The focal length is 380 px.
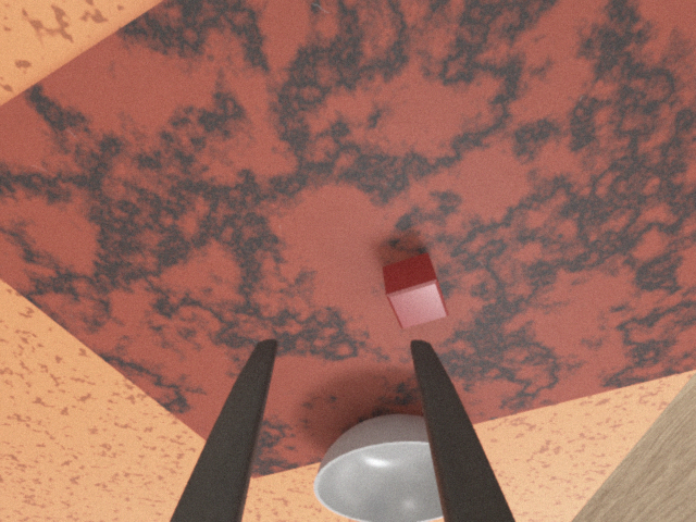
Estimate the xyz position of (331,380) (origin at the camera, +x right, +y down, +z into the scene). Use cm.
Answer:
(-1.3, 9.0, 28.9)

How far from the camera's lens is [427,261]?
0.213 m

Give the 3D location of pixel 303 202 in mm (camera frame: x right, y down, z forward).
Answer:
(-23, -31, 203)

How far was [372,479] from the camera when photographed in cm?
34.8

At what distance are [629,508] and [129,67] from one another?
9.036 feet

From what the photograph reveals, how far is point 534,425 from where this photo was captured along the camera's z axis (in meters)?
0.329

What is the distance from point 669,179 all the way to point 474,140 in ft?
0.347

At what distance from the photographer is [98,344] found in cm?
26.5

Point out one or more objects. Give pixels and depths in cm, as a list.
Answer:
- bowl (381, 472): 35.0 cm
- block (414, 290): 20.2 cm

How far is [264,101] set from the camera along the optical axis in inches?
6.82

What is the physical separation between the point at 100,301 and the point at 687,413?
202.4 cm

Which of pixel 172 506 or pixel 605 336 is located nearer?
pixel 605 336

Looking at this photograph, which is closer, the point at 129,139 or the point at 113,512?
the point at 129,139

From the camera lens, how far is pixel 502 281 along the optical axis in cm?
23.4

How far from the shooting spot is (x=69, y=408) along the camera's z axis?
31.1 cm

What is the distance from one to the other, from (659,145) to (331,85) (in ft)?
0.529

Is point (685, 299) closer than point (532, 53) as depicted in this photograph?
No

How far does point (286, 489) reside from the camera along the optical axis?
39.5cm
